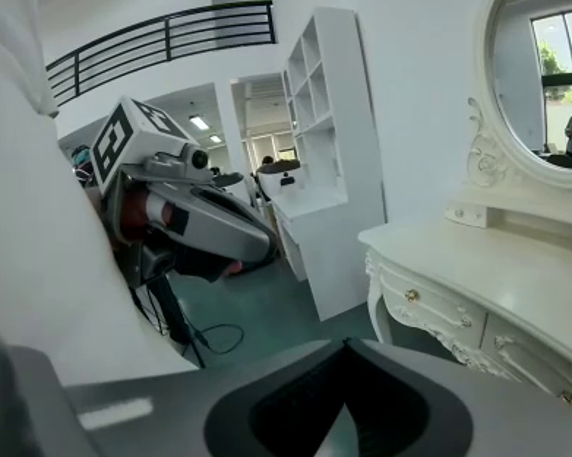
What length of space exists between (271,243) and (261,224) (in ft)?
0.070

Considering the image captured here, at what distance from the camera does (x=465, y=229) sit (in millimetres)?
526

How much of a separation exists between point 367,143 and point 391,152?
0.168 m

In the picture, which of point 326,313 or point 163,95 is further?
point 163,95

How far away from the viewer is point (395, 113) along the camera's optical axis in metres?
0.961

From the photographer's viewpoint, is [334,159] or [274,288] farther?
[274,288]

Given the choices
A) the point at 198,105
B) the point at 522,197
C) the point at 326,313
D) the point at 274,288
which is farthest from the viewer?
the point at 198,105

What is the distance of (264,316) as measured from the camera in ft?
5.634

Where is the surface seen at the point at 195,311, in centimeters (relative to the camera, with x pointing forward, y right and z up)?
(207.4, -89.4, -77.7)

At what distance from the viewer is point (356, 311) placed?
55.51 inches

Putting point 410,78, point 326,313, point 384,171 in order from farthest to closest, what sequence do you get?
point 326,313
point 384,171
point 410,78

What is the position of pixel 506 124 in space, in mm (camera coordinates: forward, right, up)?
(422, 643, 340)

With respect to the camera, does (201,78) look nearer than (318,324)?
No

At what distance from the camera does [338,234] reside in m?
1.300

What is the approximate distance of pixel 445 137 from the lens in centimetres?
68.1

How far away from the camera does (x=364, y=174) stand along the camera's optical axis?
49.04 inches

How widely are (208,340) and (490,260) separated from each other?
183.8cm

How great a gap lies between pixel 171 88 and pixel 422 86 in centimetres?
339.7

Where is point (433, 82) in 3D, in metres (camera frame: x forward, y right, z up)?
(0.654, 0.542, 0.600)

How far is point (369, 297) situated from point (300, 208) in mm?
730

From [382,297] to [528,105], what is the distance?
0.822 m

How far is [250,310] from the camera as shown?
6.061 ft

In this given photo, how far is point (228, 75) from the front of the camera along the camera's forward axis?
289.5 centimetres
